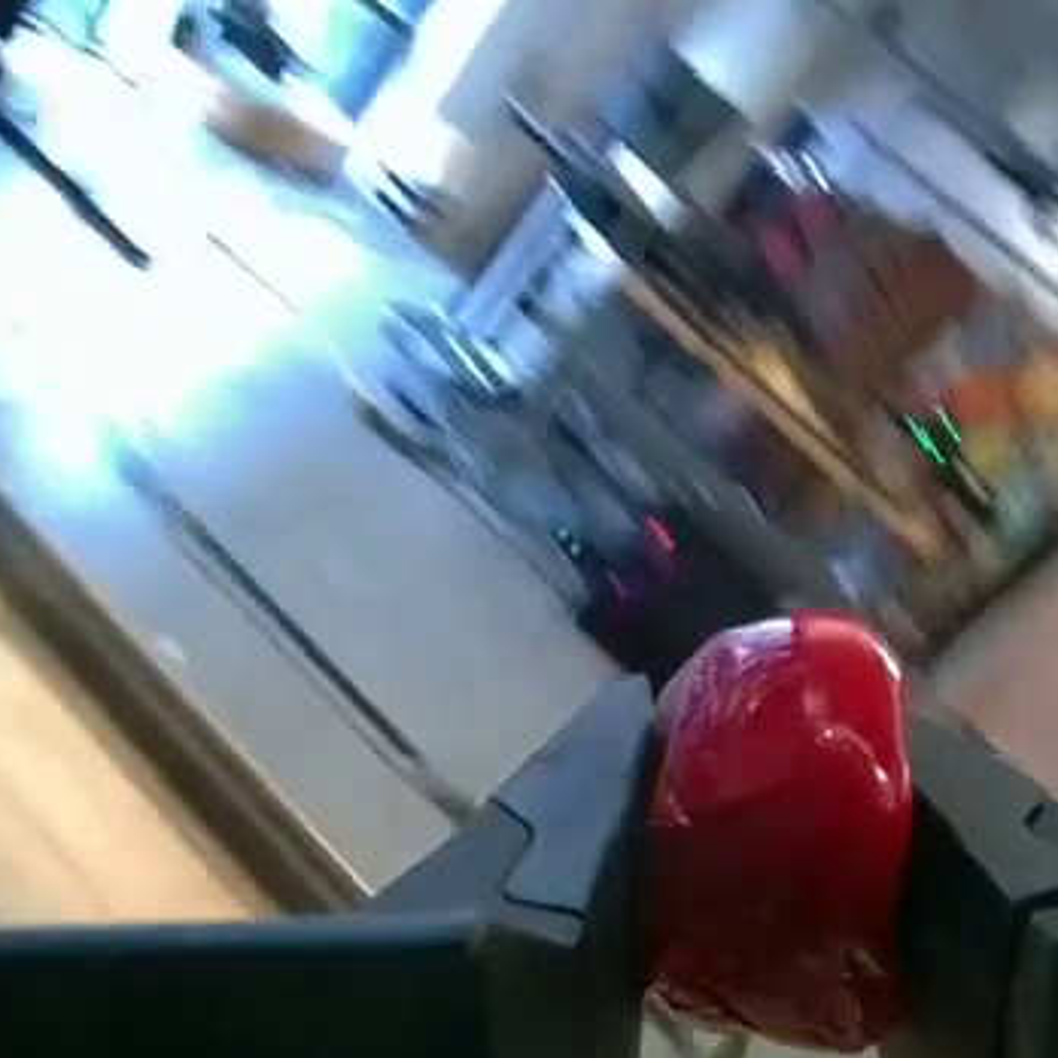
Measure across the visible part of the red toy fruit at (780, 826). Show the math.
Physical size ≈ 2.0 cm
Edges: (652, 817), (909, 836)
Size in the image = √((909 - 652)² + (836 - 817)²) = 258 px
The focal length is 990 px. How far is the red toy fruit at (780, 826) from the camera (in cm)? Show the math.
Distance from the camera = focal length × physical size / size in the image = 990 × 2.0 / 258 = 7.7 cm
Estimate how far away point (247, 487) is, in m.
2.36
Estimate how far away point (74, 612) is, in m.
0.42
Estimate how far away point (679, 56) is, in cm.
331.2
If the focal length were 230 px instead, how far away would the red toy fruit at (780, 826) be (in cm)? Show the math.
Distance from the camera = focal length × physical size / size in the image = 230 × 2.0 / 258 = 1.8 cm
